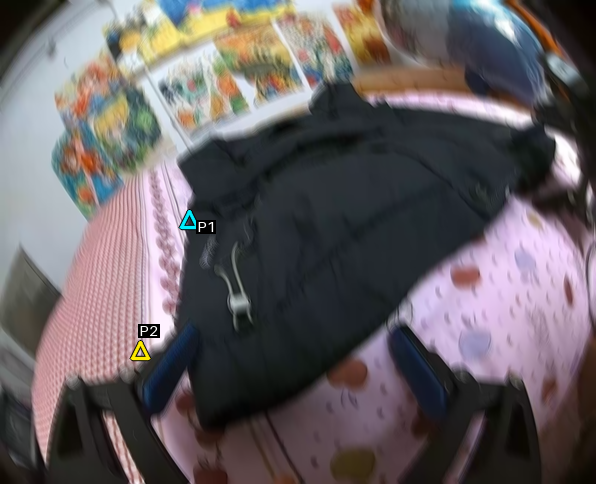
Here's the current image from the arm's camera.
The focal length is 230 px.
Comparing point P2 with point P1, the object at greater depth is point P1.
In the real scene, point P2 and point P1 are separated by 232 mm, point to point.
